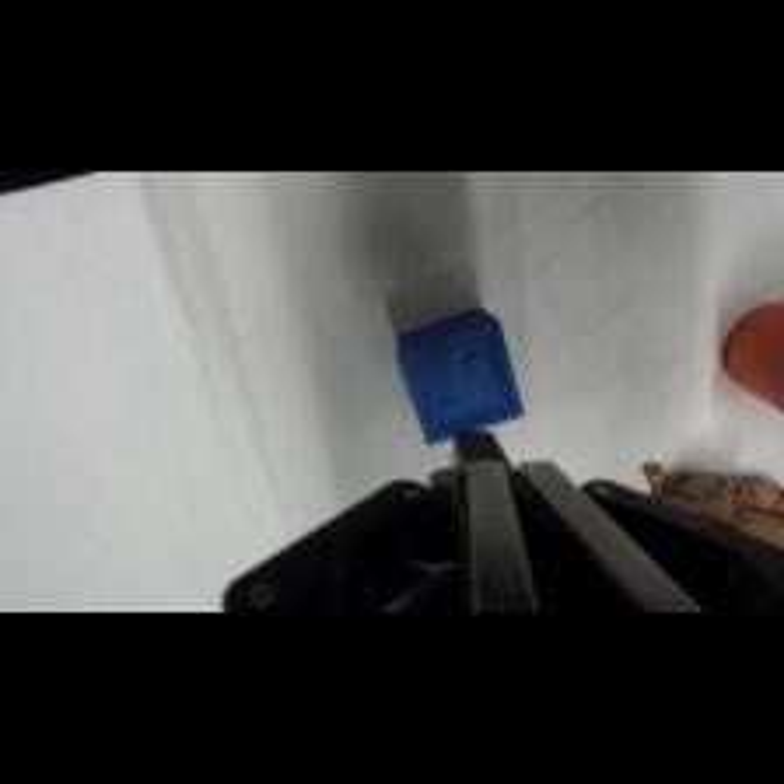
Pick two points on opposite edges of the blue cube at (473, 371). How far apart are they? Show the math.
Physical span ≈ 5.5 cm
Edges: (409, 393), (509, 359)
Apparent span = √((509 − 409)² + (393 − 359)²) = 106 px
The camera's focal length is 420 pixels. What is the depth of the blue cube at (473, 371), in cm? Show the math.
Depth = focal length × physical span ÷ apparent span = 420 × 5.5 ÷ 106 = 21.8 cm
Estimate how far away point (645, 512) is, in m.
0.097
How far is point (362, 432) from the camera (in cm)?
28.5
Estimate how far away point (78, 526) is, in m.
0.303
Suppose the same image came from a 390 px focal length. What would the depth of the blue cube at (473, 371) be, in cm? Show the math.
Depth = focal length × physical span ÷ apparent span = 390 × 5.5 ÷ 106 = 20.2 cm
